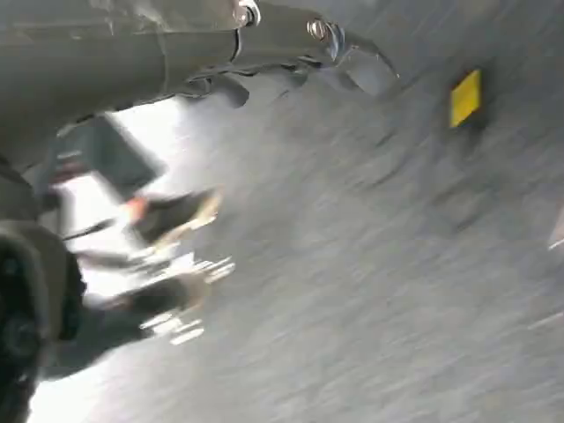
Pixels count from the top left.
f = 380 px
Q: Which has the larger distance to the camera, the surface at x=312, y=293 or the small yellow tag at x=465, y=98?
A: The surface at x=312, y=293.
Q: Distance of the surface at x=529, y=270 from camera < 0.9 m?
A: Yes.
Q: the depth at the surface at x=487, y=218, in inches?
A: 23.2 in.
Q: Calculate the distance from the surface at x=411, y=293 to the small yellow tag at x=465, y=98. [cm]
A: 36.9 cm.
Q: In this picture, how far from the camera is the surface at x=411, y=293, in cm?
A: 65.0 cm.
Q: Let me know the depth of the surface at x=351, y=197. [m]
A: 0.819 m.
